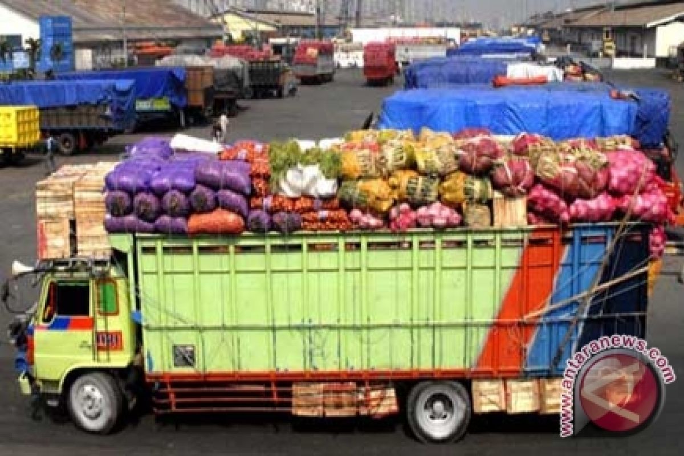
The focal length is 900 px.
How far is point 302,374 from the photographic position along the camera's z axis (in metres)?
11.0

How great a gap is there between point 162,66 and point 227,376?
47624 millimetres

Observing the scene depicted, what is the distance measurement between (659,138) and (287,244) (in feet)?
47.8

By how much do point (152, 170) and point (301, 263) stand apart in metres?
2.14

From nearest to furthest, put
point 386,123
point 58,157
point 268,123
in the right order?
1. point 386,123
2. point 58,157
3. point 268,123

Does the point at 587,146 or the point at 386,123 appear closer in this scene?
the point at 587,146

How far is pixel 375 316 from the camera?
10.8 m

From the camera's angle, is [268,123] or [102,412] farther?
[268,123]

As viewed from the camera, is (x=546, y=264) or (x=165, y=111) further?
(x=165, y=111)

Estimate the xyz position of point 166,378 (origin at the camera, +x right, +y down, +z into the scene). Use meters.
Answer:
(-2.17, 1.86, 11.09)

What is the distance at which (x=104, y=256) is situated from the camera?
11250mm

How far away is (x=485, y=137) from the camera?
11.7 m

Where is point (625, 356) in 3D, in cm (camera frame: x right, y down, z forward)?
(344, 156, 1088)

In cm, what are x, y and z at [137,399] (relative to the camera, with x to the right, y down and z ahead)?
(-268, 225, 1171)

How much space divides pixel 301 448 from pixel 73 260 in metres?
3.67

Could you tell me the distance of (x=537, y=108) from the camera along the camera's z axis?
22484mm

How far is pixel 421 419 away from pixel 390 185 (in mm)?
2915

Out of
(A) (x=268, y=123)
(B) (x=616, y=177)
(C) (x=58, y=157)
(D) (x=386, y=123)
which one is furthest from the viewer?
(A) (x=268, y=123)

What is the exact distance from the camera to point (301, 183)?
418 inches

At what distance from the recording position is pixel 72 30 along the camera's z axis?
2970 inches

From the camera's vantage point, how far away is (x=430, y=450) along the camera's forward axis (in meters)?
10.9

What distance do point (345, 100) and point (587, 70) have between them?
2658cm

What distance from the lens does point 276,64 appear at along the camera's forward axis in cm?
6819
